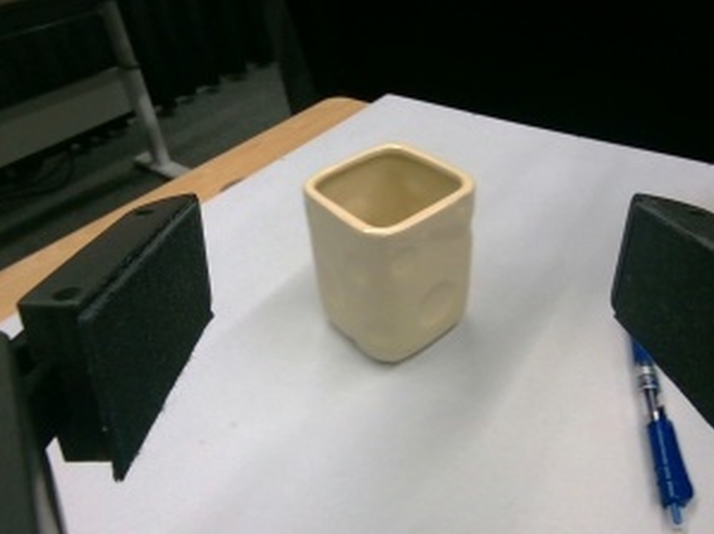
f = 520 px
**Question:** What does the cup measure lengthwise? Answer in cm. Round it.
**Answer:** 14 cm.

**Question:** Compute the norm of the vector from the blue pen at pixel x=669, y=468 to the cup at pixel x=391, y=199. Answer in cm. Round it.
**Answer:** 22 cm.

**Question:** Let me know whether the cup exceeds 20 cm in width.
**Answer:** No.

